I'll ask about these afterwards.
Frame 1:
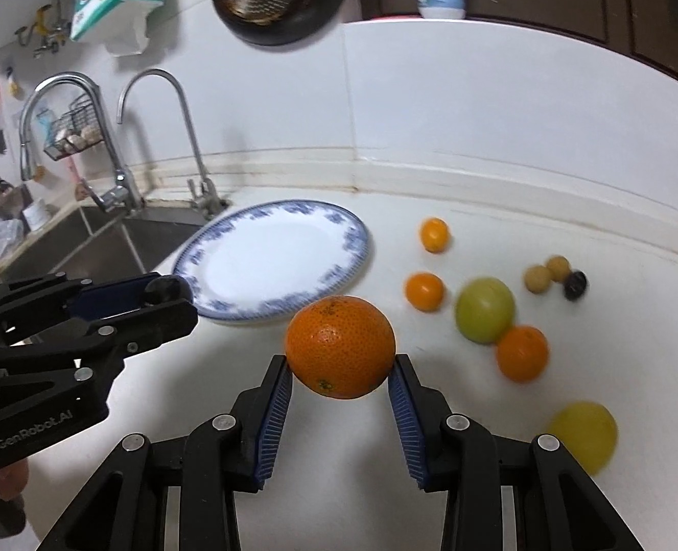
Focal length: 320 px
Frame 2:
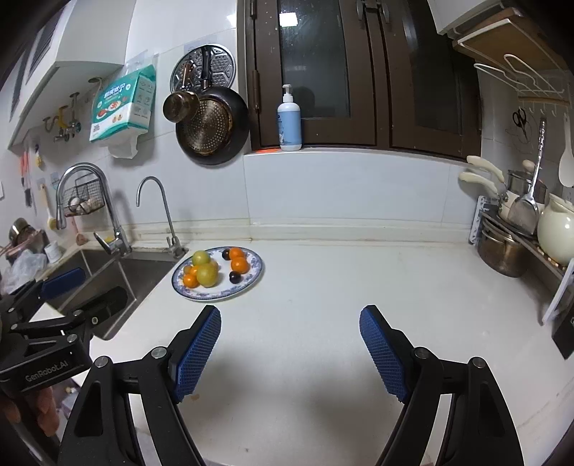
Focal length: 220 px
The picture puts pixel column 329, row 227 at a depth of 60 cm.
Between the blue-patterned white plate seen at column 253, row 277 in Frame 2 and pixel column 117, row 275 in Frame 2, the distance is 47 cm.
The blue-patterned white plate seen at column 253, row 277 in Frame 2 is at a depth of 46 cm.
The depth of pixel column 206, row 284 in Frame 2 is 43 cm.
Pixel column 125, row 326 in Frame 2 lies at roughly 33 cm from the camera.
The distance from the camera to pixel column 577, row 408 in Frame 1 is 13 cm.
